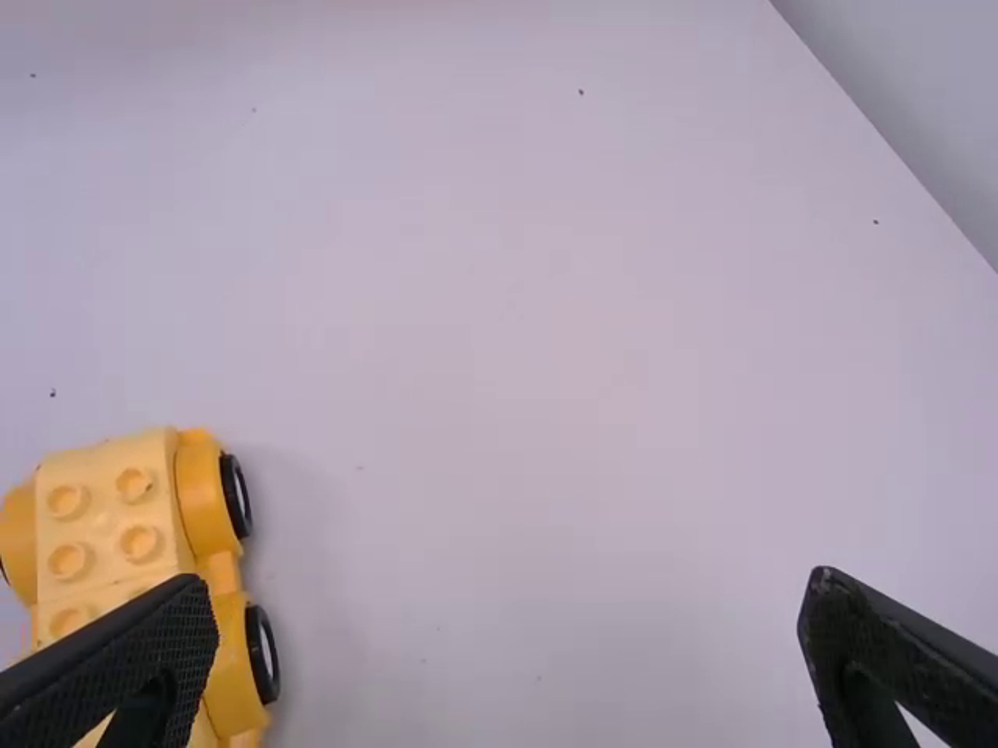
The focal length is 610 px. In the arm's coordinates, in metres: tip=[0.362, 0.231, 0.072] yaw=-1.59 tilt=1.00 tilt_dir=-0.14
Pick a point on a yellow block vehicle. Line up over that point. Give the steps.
Yellow block vehicle: pixel (113, 518)
Going straight down, the gripper lands at: (444, 673)
Error right in the image ≈ -0.091 m
Error up in the image ≈ 0.032 m
Image right, in the arm's axes = (cos(yaw), sin(yaw)) = (cos(-1.59), sin(-1.59)) = (-0.019, -1.000)
Image up, in the arm's axes = (-sin(yaw), cos(yaw)) = (1.000, -0.019)
Move = error right × image right + error up × image up = -0.091 × (-0.019, -1.000) + 0.032 × (1.000, -0.019) = (0.034, 0.090) m
Goal = tip + move = (0.362, 0.231) + (0.034, 0.090) = (0.396, 0.321) m
Length of the move = √(0.034² + 0.090²) = 0.096 m
Lined up already (within 0.02 m)? 0.096 ≥ 0.02, so no
